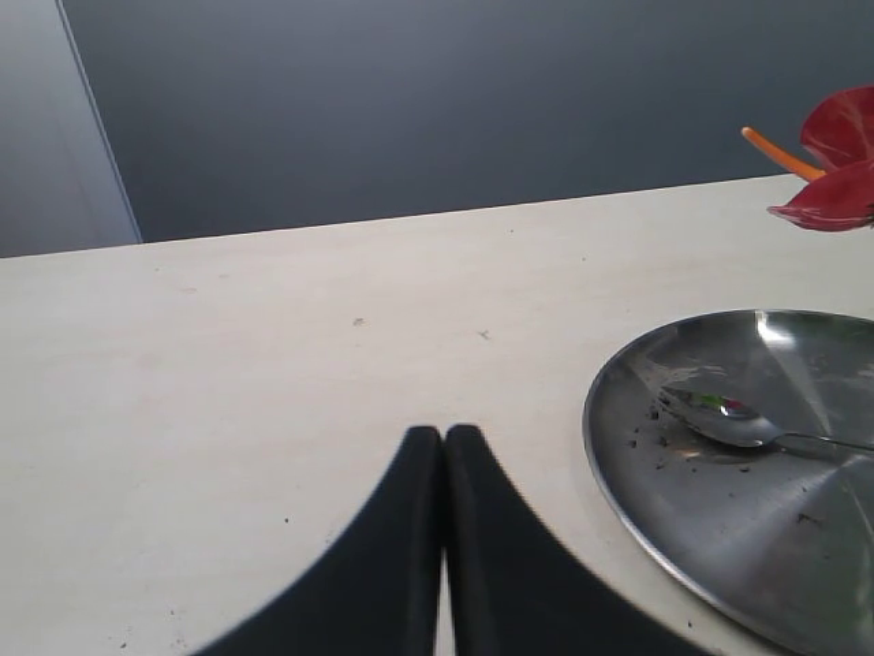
the round steel plate seen at x=709, y=535 lateral side vs the fingertips = right
the spoon seen at x=732, y=421 L-R distance from jaws = 17 cm right
the spoon seen at x=732, y=421 forward distance from tips along the gripper's axis = 24 cm
